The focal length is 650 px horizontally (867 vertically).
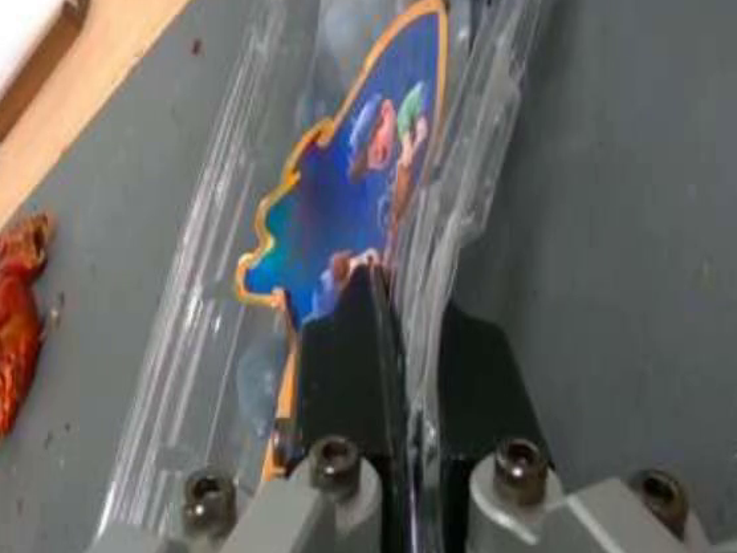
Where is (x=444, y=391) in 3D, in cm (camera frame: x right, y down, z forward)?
(1.2, 1.4, 10.6)

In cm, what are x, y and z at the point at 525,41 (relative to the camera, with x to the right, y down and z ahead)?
(3.7, -4.2, 15.6)

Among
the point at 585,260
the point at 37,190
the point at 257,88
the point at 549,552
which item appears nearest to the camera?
the point at 549,552

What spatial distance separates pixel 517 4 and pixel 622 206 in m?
0.051

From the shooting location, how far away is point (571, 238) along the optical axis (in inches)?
5.15

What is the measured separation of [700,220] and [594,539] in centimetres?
5.9

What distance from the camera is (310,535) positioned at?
7.6cm

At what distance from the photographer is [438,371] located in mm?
111

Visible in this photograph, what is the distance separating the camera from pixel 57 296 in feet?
1.063

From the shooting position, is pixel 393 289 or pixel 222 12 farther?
pixel 222 12

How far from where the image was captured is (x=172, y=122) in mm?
313

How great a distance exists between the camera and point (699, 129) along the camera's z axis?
121mm

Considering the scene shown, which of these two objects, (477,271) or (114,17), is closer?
(477,271)

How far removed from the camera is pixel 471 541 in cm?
9.3

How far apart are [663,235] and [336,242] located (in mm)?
70

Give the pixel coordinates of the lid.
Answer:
(359, 162)

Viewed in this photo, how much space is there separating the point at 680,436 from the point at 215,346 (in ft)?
0.463

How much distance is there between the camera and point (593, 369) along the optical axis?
116 mm
